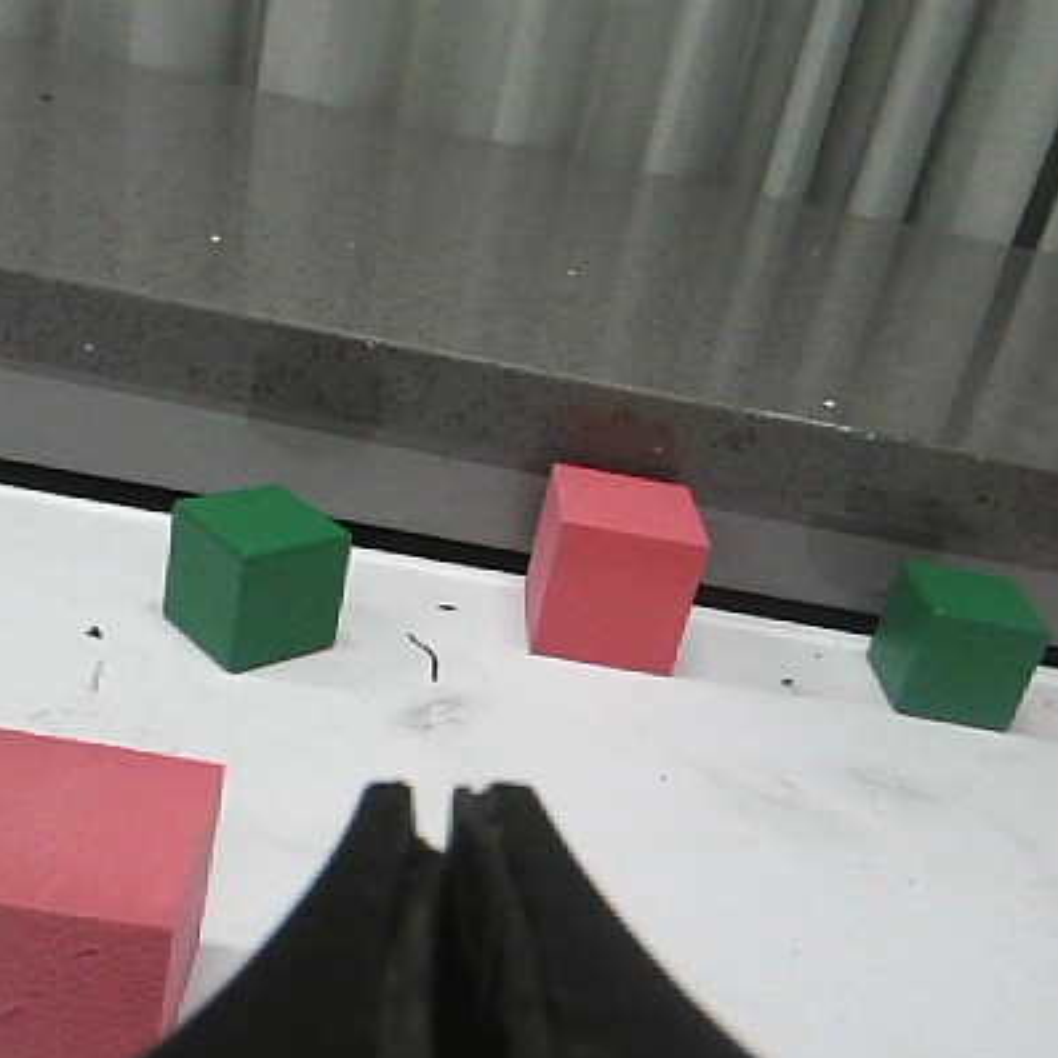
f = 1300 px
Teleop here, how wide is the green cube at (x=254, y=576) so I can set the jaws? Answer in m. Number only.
0.066
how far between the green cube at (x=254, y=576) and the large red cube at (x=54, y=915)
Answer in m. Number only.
0.200
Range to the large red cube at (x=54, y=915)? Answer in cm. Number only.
26.8
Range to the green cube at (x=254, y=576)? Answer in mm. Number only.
456
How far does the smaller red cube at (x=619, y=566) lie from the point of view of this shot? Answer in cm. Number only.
50.7
